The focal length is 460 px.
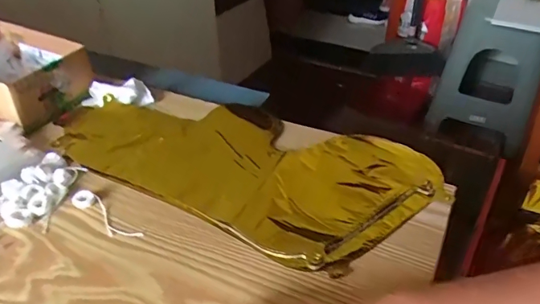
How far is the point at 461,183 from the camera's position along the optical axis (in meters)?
1.081

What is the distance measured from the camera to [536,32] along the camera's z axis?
175.8 cm

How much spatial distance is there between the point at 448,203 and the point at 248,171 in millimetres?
212

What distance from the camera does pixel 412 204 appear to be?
468 mm

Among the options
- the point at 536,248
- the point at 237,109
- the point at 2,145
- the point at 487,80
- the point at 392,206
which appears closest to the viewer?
the point at 392,206

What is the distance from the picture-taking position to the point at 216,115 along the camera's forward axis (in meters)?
0.605

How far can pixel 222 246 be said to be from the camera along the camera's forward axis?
0.429 m

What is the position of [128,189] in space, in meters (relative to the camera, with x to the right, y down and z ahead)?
(-0.152, 0.040, 0.494)

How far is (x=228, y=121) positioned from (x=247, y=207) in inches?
6.48

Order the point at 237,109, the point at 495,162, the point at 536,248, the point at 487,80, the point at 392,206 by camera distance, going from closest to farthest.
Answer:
the point at 392,206
the point at 237,109
the point at 536,248
the point at 495,162
the point at 487,80

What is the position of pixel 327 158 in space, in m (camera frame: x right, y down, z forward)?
(0.064, 0.008, 0.511)

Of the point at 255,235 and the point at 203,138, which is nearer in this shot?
the point at 255,235

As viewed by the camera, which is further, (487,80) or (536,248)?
(487,80)

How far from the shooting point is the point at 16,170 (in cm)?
50.9

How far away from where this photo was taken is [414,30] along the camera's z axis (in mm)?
2059

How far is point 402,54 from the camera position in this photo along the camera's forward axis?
2.234m

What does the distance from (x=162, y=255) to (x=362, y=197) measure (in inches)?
8.04

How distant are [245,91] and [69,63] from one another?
254 millimetres

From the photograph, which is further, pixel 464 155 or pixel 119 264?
pixel 464 155

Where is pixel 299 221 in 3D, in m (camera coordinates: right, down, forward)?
(0.028, 0.067, 0.441)

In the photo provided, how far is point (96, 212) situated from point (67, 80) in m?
0.244

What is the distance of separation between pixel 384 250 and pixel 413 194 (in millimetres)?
84

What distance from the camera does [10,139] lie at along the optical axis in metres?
0.546
